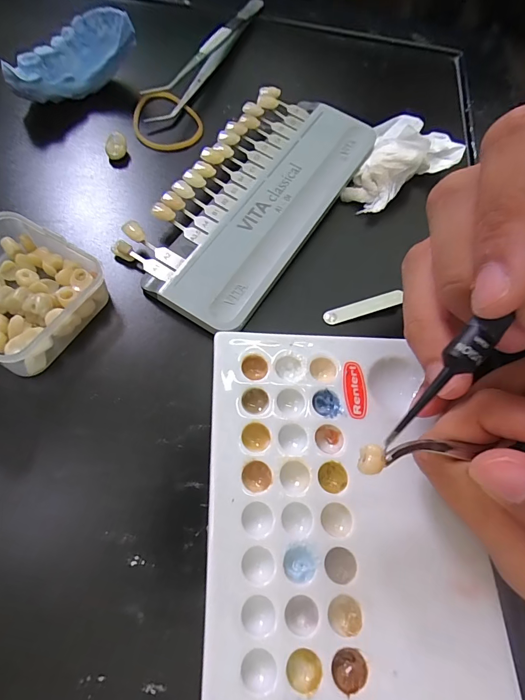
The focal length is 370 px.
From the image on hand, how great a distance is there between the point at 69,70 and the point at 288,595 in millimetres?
268

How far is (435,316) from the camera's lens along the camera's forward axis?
0.116 metres

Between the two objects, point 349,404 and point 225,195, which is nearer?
point 349,404

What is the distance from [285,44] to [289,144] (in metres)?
0.128

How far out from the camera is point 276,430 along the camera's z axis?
134 mm

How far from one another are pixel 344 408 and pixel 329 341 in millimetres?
28

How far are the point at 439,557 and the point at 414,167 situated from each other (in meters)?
0.177

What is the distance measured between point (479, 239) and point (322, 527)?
0.095m

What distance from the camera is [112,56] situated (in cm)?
20.6

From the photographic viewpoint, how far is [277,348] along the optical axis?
148 millimetres

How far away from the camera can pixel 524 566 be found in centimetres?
10.3

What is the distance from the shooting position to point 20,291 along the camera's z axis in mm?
147

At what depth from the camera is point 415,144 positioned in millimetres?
198

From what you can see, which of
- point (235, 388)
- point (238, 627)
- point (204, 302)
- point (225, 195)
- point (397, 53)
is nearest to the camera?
point (238, 627)

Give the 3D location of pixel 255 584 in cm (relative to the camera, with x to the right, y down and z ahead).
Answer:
(-0.2, 7.4, 11.1)

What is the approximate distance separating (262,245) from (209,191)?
0.139ft

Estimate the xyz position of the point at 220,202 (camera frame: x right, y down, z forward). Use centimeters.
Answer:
(-2.1, -7.1, 18.6)

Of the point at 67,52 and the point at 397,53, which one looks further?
the point at 397,53

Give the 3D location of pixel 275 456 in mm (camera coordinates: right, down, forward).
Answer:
(4, 38, 129)

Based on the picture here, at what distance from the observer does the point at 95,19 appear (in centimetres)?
20.4

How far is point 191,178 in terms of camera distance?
0.184 metres

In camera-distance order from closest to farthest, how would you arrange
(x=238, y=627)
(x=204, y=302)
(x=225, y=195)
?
(x=238, y=627)
(x=204, y=302)
(x=225, y=195)

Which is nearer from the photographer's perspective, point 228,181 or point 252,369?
point 252,369
